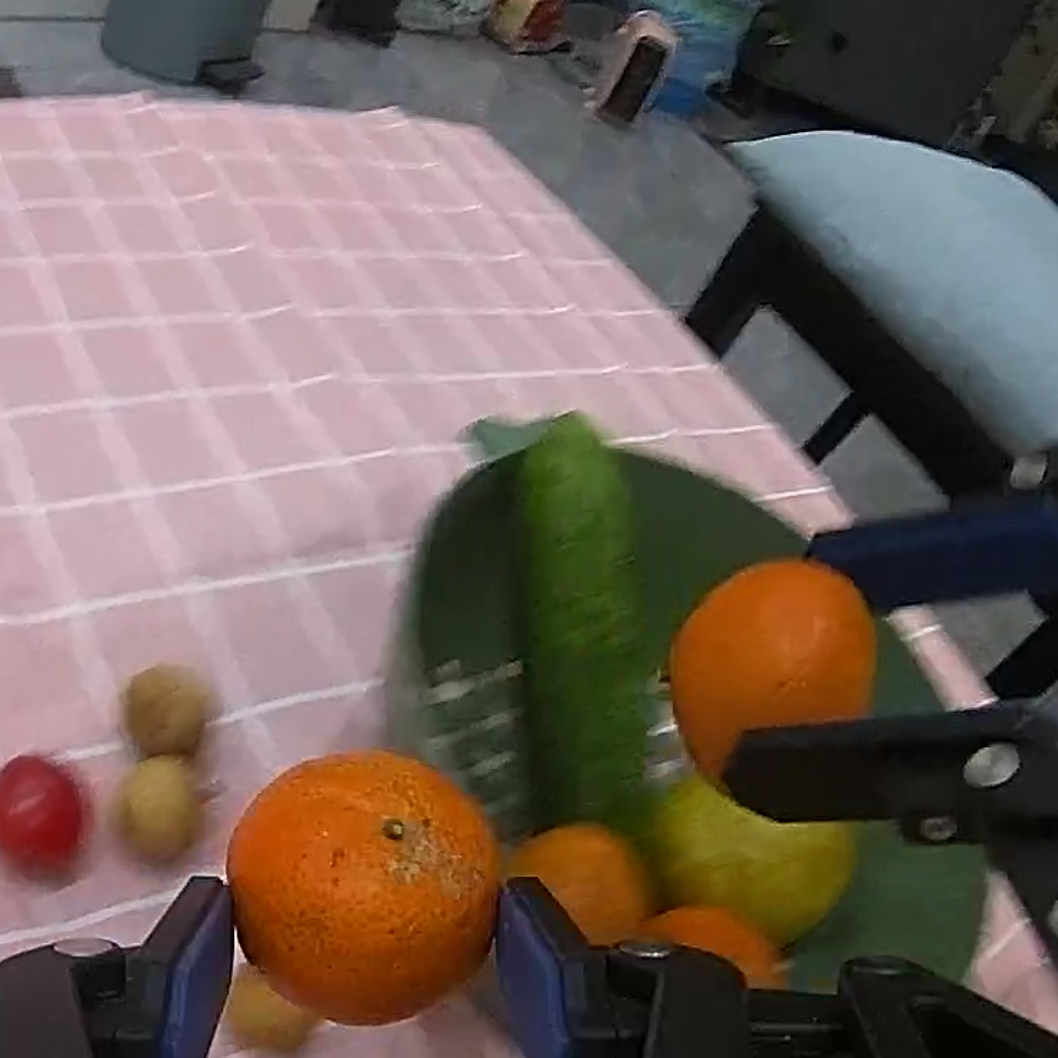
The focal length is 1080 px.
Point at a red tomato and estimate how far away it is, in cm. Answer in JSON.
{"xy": [30, 821], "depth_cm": 25.0}
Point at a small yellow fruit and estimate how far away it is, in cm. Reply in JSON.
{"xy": [158, 815], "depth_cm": 26.4}
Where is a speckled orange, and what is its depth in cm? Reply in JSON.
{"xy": [358, 860], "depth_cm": 14.8}
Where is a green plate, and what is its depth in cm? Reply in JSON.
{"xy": [893, 906], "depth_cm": 29.5}
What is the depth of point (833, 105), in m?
2.488
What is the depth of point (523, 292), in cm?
53.5
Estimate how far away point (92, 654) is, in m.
0.310
